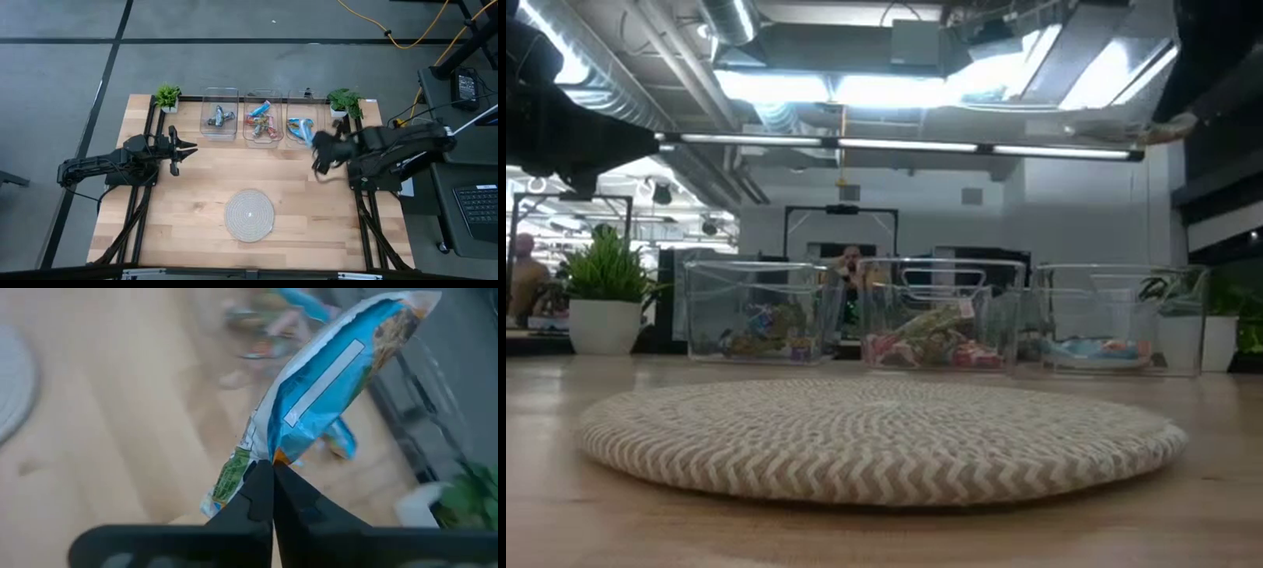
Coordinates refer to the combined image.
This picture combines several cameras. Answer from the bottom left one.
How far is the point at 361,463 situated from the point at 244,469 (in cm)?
31.9

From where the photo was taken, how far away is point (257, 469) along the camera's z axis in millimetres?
88

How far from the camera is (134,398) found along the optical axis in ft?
1.015

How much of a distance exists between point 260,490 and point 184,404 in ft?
0.890

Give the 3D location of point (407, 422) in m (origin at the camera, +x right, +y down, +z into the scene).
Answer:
(0.258, -0.008, 0.408)

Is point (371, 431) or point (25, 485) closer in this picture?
point (25, 485)

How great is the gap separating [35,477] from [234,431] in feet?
0.732

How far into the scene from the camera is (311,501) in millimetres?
67

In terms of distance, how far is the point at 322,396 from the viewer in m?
0.106

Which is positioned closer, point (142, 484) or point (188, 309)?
point (142, 484)

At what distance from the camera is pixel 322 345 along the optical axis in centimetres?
10.7

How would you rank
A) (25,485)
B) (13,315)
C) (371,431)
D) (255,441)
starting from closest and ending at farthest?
(255,441), (25,485), (13,315), (371,431)

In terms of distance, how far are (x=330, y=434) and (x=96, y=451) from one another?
301 millimetres

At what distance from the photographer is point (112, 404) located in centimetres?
30.1

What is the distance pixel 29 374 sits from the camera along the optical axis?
0.278 m

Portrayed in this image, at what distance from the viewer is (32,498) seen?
25.9cm

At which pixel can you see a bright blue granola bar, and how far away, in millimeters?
(334,374), 106 millimeters

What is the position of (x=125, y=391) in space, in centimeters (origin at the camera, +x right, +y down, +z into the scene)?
(-15.1, -4.5, 30.8)
